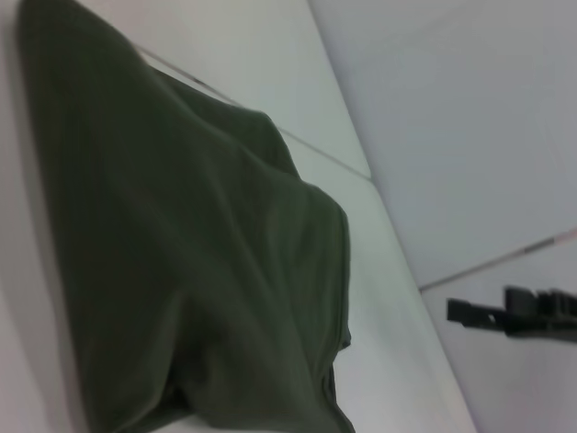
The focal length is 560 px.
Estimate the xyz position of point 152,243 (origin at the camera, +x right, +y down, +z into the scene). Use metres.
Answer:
(-0.063, 0.012, 0.260)

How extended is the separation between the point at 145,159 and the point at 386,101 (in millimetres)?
695

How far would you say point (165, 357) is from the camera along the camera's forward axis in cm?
25.6

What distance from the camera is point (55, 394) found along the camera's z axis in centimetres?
23.1

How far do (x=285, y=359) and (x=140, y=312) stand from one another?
0.09 m

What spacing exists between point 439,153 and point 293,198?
1.773ft

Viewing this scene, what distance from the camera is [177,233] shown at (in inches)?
10.65

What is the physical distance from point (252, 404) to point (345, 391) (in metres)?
0.19

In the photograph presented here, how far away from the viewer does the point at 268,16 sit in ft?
2.44

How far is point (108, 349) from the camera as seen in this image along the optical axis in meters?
0.25

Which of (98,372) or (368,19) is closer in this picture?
(98,372)

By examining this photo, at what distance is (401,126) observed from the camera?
35.48 inches

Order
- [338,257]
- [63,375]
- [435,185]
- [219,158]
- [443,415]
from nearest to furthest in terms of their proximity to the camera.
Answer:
1. [63,375]
2. [219,158]
3. [338,257]
4. [443,415]
5. [435,185]

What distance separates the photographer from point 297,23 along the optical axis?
0.86 metres

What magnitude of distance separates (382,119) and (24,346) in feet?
2.51

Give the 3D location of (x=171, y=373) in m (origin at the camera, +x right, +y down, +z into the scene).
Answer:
(-0.058, 0.078, 0.277)

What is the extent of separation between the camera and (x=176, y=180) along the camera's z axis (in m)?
0.29

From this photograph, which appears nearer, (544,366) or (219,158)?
(219,158)

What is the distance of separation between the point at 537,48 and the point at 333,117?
0.31 meters

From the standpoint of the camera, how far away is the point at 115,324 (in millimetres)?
251

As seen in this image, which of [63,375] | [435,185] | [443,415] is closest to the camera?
[63,375]

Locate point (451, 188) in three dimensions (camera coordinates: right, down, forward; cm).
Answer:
(24.7, -4.3, 85.3)
